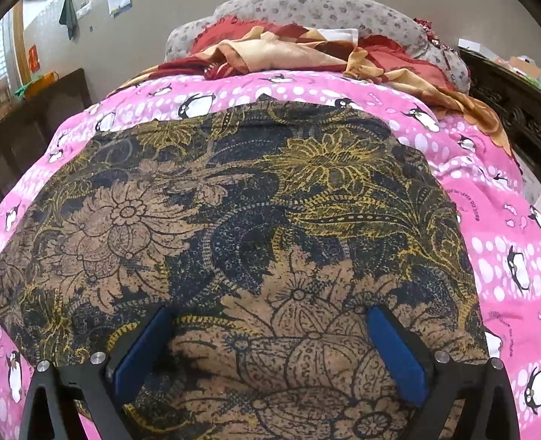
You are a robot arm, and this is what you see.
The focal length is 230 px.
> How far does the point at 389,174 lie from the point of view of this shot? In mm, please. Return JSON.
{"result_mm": 150}
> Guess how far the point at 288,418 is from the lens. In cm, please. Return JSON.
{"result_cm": 7.1}
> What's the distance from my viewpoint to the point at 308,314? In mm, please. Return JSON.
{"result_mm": 101}
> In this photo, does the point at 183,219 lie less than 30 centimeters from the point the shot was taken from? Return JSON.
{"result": true}
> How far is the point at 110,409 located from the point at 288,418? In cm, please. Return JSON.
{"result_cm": 7.2}
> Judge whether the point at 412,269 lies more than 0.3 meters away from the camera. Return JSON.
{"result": false}
